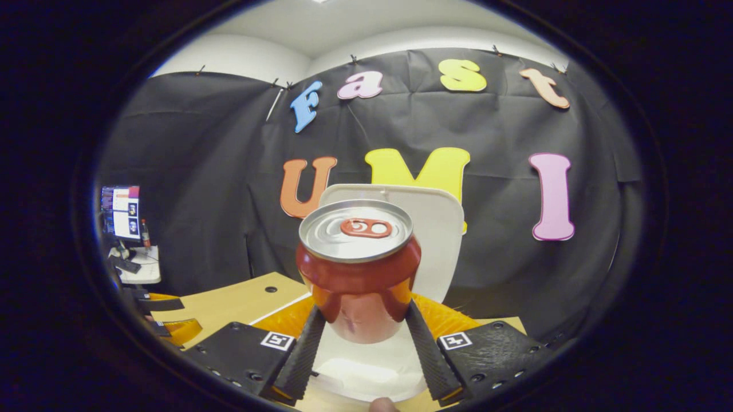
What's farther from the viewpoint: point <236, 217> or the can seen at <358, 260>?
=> point <236, 217>
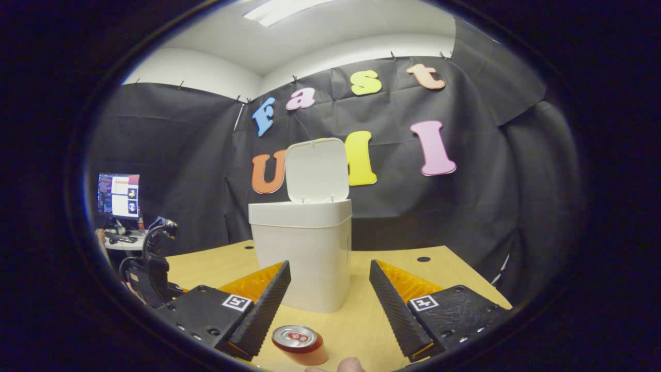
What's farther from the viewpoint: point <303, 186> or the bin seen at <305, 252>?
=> point <303, 186>
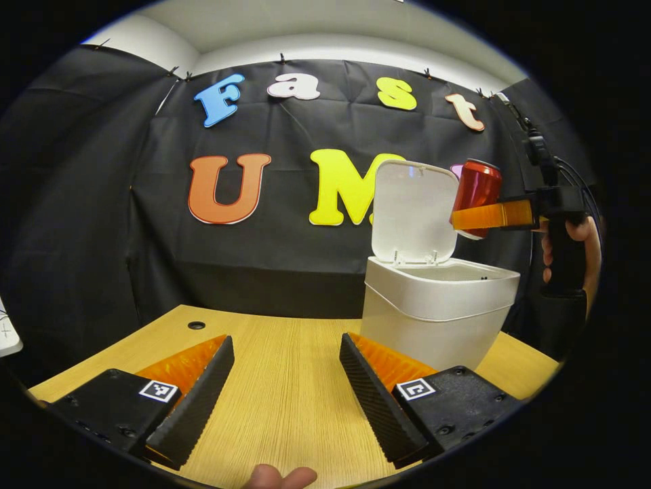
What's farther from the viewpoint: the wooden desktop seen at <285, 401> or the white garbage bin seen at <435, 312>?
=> wooden desktop
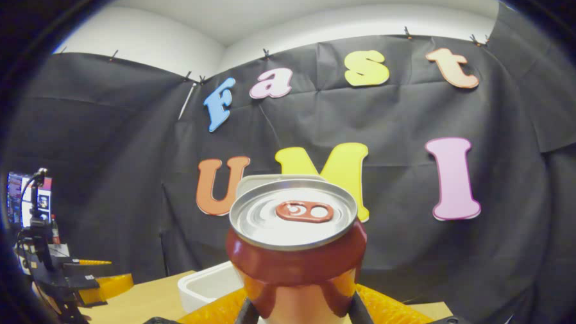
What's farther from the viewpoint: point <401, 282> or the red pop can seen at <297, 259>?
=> point <401, 282>
